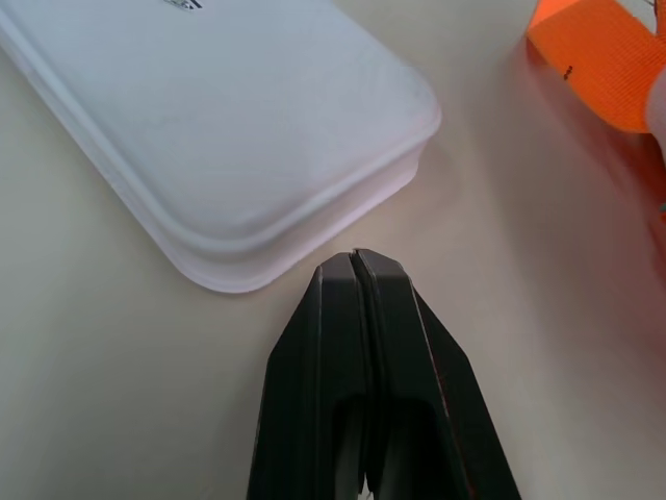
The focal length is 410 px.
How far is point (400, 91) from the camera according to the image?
0.109 m

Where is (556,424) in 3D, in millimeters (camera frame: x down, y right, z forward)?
(42, 55, 97)

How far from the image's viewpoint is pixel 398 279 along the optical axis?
0.073 metres

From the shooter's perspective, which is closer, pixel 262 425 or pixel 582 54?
pixel 262 425

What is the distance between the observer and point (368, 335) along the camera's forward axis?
0.212ft

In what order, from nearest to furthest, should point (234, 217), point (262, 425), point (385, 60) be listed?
point (262, 425)
point (234, 217)
point (385, 60)

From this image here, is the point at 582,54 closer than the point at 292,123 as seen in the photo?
No

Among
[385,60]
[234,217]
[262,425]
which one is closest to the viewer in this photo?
[262,425]

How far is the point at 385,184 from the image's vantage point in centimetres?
11.1

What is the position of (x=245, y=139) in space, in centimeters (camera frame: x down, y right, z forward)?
(-2.5, -1.9, 9.3)

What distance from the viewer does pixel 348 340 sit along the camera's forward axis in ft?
0.204

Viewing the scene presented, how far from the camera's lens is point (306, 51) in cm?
11.1

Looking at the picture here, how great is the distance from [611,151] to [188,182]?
155 mm

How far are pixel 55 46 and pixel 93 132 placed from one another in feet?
0.099

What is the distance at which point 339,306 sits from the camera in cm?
6.8

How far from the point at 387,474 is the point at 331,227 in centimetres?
5.8

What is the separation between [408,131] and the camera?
0.337 ft

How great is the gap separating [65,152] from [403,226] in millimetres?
98

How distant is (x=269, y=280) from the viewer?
0.101 metres

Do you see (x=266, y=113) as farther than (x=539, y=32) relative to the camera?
No

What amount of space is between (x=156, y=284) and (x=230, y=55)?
0.202 feet

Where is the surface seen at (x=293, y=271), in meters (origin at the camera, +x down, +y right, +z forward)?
(0.005, -0.008, 0.104)

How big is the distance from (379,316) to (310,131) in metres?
0.051
